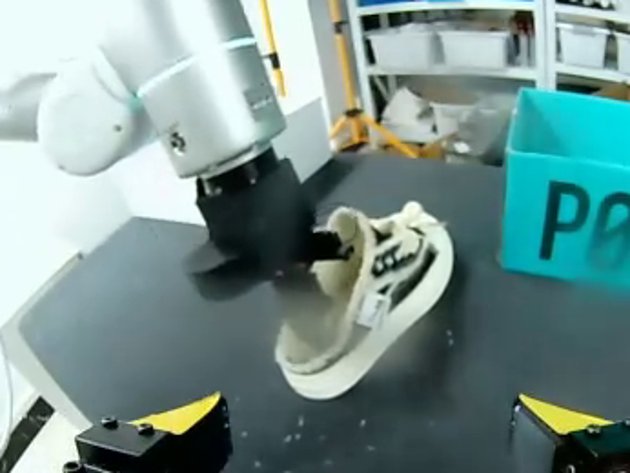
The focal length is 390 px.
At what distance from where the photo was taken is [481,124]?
1858 millimetres

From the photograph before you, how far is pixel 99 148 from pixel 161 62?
102mm

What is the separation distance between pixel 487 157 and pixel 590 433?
6.052ft

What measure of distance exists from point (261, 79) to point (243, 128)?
0.041 metres

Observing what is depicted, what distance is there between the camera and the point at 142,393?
39.4cm

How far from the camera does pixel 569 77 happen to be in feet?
5.774

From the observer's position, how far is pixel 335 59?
238.0 centimetres

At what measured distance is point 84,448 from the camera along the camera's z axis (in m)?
0.067

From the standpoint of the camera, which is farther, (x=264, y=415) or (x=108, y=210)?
(x=108, y=210)

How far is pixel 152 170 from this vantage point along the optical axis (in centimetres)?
68.1

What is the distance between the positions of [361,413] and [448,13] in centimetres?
251.6

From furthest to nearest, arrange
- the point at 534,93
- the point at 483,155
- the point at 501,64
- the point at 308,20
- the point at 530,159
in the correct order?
the point at 308,20, the point at 501,64, the point at 483,155, the point at 534,93, the point at 530,159

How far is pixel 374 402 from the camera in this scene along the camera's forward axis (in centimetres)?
32.4

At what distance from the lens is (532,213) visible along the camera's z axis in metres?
0.365

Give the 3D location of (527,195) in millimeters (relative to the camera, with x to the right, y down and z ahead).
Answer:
(219, -47, 358)

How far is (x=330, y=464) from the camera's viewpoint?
28.3 cm

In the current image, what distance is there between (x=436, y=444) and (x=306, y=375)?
129mm

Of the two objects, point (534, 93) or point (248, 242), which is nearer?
point (248, 242)

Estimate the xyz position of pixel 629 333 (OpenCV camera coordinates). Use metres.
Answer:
(0.324, 0.097, 0.293)

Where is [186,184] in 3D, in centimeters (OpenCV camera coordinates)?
(-22.6, -9.2, 64.7)

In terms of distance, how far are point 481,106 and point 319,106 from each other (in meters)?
1.918

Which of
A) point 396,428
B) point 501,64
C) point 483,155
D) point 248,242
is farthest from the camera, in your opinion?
point 501,64

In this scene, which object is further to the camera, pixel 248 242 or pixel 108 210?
pixel 108 210
